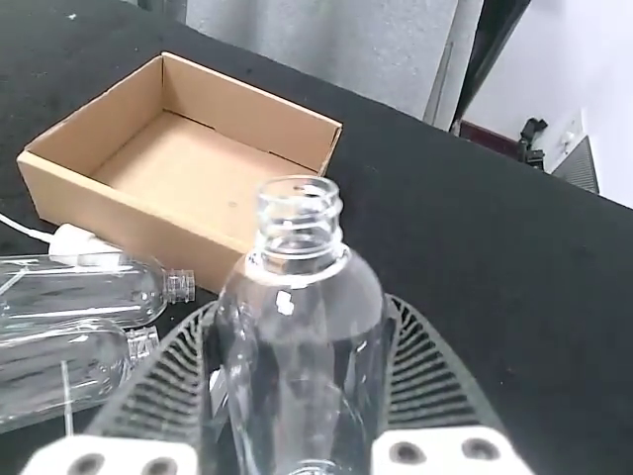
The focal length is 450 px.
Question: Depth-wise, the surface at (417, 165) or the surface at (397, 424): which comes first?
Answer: The surface at (397, 424)

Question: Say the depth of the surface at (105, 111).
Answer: 32.0 cm

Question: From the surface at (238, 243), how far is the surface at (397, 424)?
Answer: 18.1 cm

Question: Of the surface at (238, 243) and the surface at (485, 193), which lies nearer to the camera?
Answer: The surface at (238, 243)

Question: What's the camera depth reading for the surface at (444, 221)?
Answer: 35.6 cm

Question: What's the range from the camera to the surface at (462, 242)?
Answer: 34.5 cm

